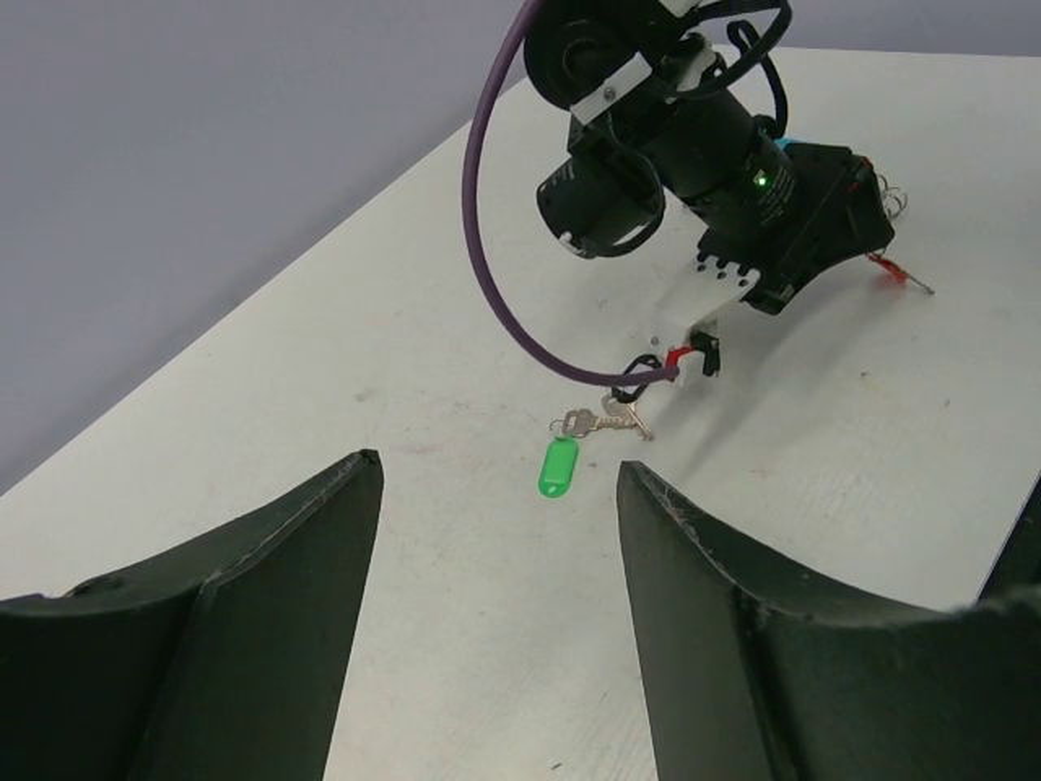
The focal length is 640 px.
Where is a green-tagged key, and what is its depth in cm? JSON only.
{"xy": [561, 454], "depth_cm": 45.0}
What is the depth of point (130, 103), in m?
0.58
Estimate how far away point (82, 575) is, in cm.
51.7
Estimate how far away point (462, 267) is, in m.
0.63
